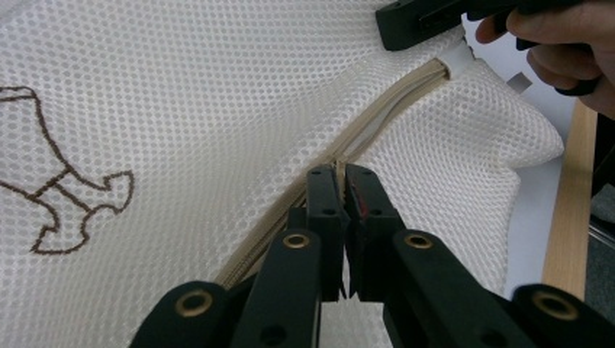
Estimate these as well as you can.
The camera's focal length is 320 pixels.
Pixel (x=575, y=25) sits 13.6 cm from the camera.
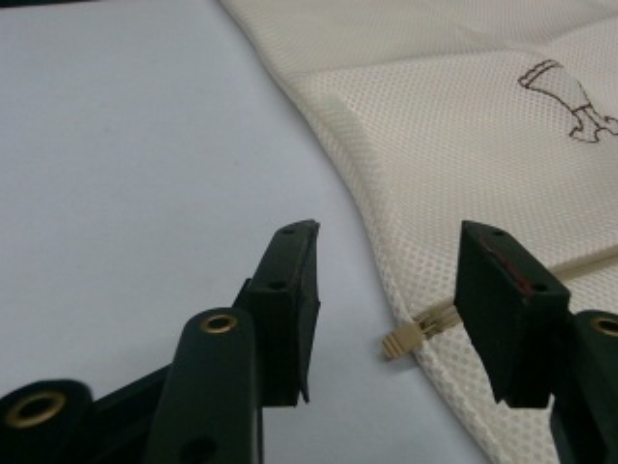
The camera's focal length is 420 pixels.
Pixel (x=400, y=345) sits 16.8 cm from the camera.
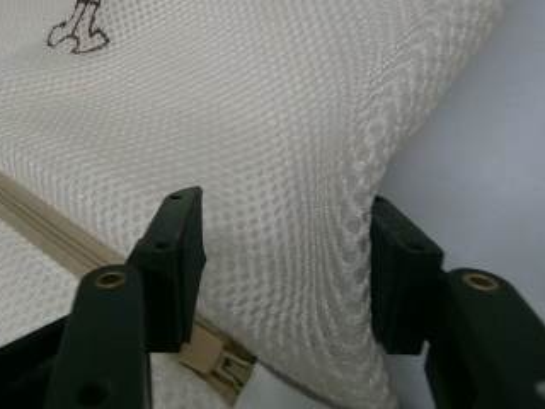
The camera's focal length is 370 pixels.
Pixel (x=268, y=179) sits 12.1 cm from the camera.
